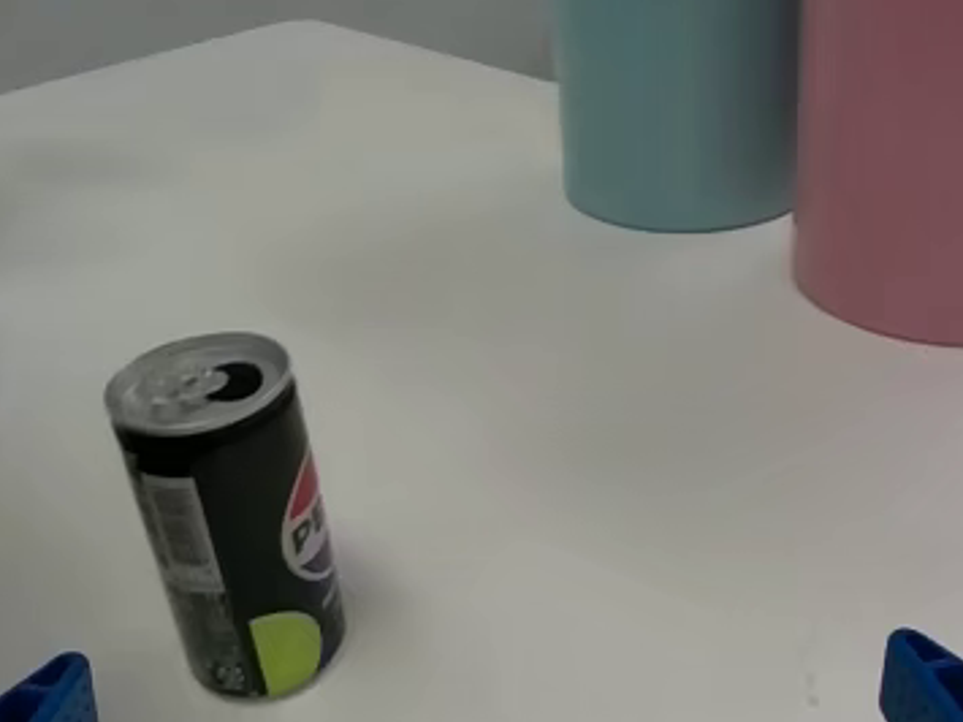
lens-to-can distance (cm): 29.4
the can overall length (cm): 11.4
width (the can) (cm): 5.1
